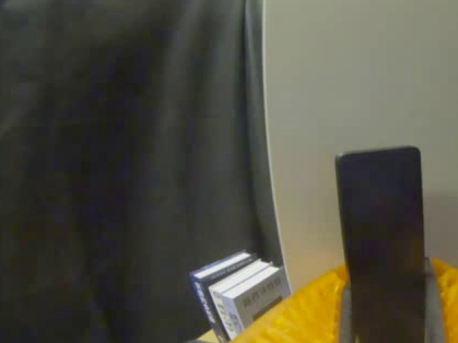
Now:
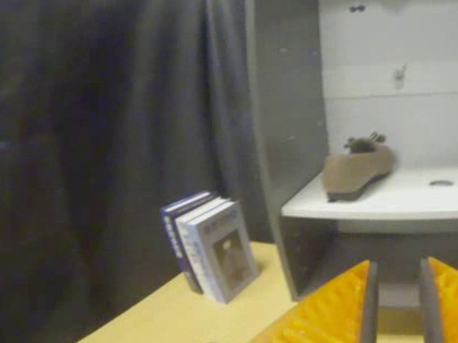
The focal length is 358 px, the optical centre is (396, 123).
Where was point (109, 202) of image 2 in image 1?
[131, 256]
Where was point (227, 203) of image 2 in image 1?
[270, 269]
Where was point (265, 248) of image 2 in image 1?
hidden
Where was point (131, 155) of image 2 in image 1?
[157, 204]
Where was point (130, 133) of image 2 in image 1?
[155, 179]
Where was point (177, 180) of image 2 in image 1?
[210, 235]
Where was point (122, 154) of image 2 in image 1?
[146, 203]
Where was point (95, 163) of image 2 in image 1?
[113, 212]
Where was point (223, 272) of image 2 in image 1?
out of view
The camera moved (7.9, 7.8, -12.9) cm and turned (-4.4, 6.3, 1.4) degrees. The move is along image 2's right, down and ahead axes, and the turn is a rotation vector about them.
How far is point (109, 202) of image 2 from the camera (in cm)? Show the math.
In image 1: (131, 256)
Lens distortion: too large to triangulate
Estimated depth ≈ 64.9 cm
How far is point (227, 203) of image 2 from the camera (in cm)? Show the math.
In image 1: (270, 269)
Lens distortion: too large to triangulate
Estimated depth ≈ 73.9 cm
